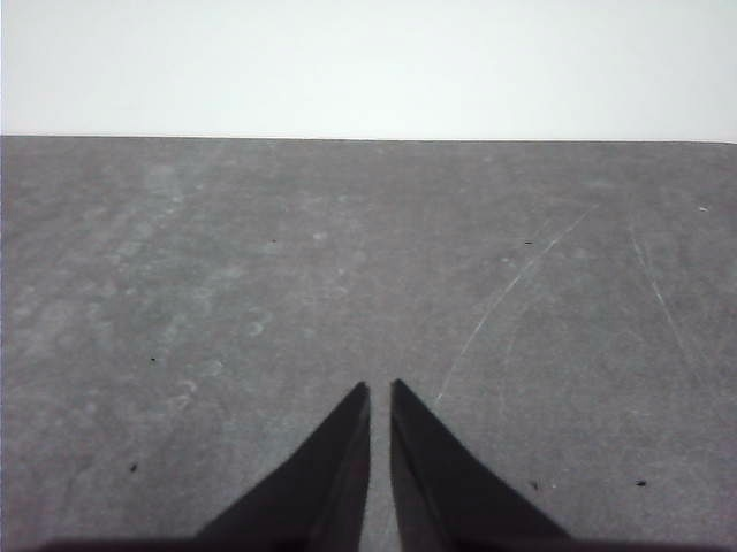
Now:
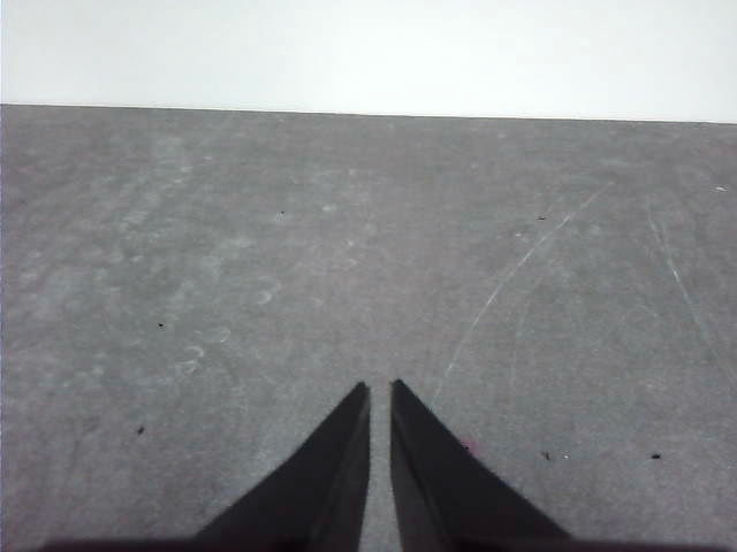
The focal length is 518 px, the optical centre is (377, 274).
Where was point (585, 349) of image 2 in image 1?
[572, 375]
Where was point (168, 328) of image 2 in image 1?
[160, 362]
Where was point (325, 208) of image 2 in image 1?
[315, 236]
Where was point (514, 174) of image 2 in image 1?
[501, 198]
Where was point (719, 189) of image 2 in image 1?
[701, 209]
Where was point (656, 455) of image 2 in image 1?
[642, 483]
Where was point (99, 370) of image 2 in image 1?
[92, 407]
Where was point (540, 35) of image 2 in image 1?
[524, 61]
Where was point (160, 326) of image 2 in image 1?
[152, 360]
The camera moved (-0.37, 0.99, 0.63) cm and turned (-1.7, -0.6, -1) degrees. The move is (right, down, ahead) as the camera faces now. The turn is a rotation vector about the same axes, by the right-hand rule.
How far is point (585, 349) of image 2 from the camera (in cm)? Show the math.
Same point in image 1: (572, 375)
Lens distortion: small
With the camera's turn undone = (572, 375) rotated by (1.7, 0.6, 1) degrees = (575, 363)
Parallax in y = 363 − 349 = 14 px
Pixels from centre = 363 − 274 = 89 px
Depth = (focal length × move down − pixels from centre × move ahead) / parallax = (518 × 0.99 − 89 × 0.63) / 14 = (512.82 − 56.07) / 14 = 456.75 / 14 = 32.6 cm
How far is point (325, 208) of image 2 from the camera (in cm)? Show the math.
Same point in image 1: (315, 236)
Lens distortion: small
With the camera's turn undone = (315, 236) rotated by (1.7, 0.6, 1) degrees = (321, 220)
Parallax in y = 220 − 208 = 12 px
Pixels from centre = 220 − 274 = -54 px
Depth = (focal length × move down − pixels from centre × move ahead) / parallax = (518 × 0.99 − (-54) × 0.63) / 12 = (512.82 − (-34.02)) / 12 = 546.84 / 12 = 45.6 cm
